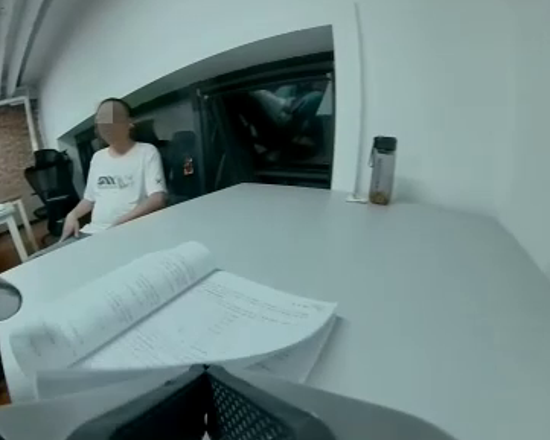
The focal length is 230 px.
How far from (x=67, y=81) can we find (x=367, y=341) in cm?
315.5

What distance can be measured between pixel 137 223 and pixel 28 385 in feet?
1.673

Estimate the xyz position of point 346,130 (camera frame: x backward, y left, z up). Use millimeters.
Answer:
(-831, -260, 317)

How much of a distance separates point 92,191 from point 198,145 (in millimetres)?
752

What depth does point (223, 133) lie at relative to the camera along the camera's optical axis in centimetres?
150.7

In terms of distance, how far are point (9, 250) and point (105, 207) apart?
2721 millimetres

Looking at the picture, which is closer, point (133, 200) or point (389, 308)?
point (389, 308)

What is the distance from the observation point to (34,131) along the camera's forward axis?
240.8 centimetres

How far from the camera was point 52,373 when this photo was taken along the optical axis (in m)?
0.113

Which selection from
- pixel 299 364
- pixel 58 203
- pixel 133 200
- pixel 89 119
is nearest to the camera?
pixel 299 364

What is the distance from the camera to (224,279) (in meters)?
0.295

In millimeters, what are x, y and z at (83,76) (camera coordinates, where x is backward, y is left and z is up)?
(-1524, 1652, 1446)

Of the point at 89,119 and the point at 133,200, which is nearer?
the point at 133,200

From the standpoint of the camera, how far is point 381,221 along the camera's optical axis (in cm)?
55.8

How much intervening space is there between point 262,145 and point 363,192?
725 millimetres

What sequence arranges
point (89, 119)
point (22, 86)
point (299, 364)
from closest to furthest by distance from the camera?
1. point (299, 364)
2. point (89, 119)
3. point (22, 86)

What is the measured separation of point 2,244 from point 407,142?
458.0 cm

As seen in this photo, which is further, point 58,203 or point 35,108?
point 35,108

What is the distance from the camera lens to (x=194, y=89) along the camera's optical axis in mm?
1351

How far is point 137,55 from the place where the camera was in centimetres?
116.3

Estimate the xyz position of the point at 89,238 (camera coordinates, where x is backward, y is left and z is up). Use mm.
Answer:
(-453, 461, -34)

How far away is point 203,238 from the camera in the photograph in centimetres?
45.1

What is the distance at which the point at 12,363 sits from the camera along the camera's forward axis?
11.1cm
